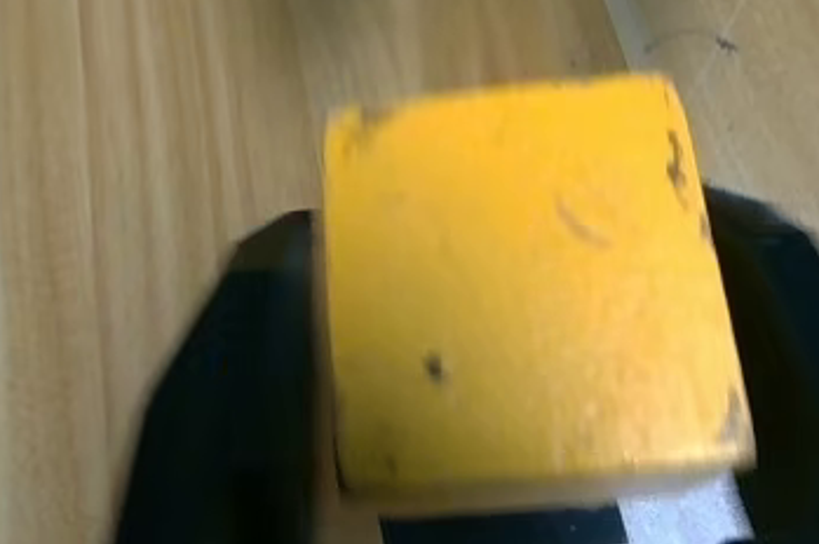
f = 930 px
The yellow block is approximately 41mm in width.
